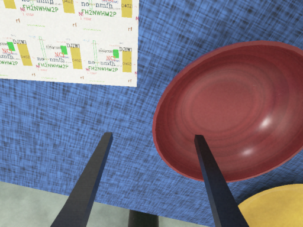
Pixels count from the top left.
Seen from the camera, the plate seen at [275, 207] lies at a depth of 31.2 centimeters.
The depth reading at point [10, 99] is 20.5 centimeters.
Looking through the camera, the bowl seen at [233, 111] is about 20.8 centimeters away.
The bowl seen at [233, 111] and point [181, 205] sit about 20.2 centimeters from each other.
